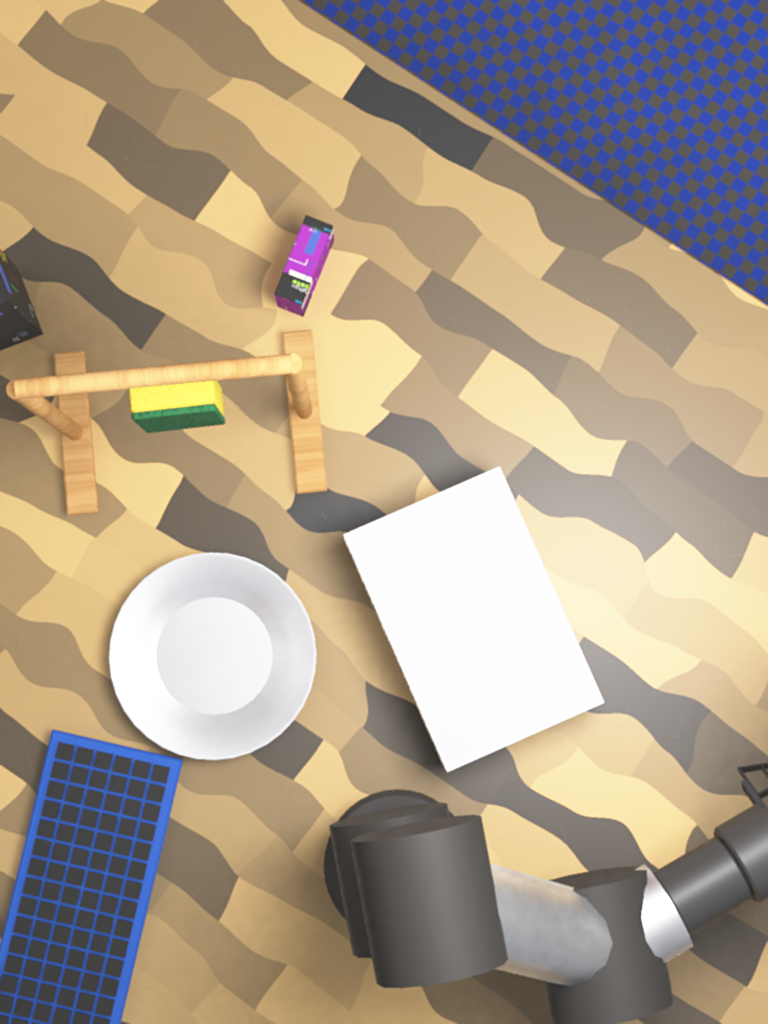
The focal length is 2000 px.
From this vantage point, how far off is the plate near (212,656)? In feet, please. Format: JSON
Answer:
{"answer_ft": 6.4}
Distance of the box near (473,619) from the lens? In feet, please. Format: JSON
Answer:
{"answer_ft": 6.2}
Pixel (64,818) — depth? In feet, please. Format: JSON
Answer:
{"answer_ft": 6.3}
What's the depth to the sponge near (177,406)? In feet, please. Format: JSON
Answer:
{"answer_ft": 5.4}
